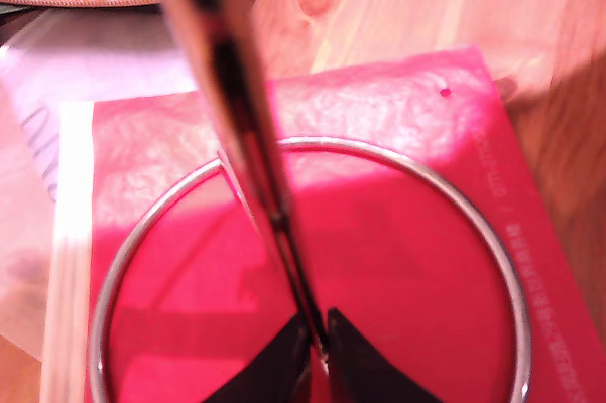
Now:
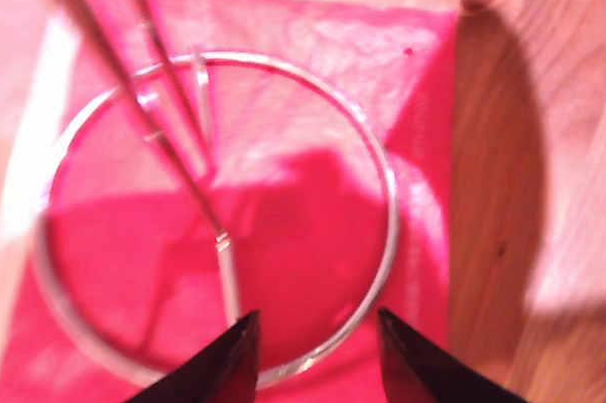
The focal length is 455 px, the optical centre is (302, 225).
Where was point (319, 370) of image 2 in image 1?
out of view
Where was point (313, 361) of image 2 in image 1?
out of view
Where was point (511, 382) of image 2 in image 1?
out of view
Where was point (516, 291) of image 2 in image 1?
out of view
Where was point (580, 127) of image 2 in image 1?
out of view
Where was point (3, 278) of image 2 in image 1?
out of view
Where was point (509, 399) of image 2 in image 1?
on the gripper
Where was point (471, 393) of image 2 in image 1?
on the gripper
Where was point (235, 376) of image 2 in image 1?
on the gripper
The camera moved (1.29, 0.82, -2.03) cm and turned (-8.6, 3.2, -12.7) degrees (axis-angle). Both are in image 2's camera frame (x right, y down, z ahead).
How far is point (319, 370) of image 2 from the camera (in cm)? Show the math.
Same point in image 1: out of view, so can't triangulate
Depth ≈ 15.9 cm
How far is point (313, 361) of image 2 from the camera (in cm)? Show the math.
Same point in image 1: out of view, so can't triangulate
Depth ≈ 16.0 cm
